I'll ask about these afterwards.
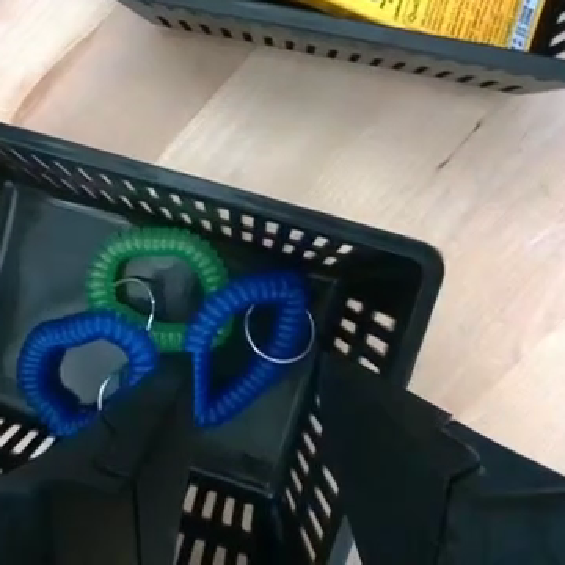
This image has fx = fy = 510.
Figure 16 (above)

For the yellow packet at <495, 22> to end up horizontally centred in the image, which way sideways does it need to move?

Left

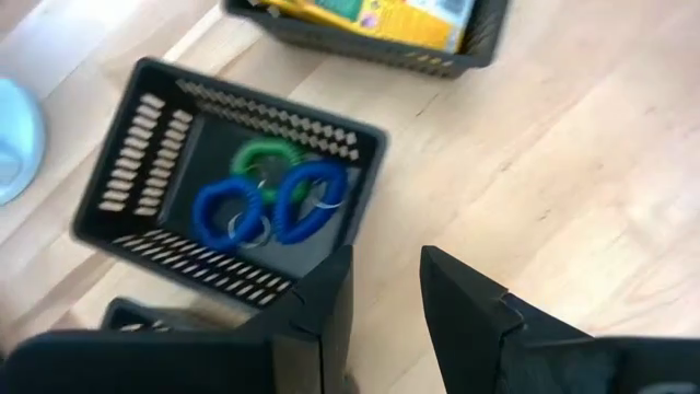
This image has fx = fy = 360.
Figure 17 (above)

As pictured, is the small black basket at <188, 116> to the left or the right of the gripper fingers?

Left

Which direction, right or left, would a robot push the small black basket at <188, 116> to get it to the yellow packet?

Right

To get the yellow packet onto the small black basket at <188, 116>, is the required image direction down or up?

Down

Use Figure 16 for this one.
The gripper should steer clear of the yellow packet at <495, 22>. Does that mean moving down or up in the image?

Down

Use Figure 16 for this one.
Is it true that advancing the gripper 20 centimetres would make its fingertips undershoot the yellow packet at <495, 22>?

No

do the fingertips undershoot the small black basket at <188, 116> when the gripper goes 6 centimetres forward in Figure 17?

Yes

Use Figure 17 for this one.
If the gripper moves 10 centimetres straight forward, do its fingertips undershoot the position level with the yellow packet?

Yes

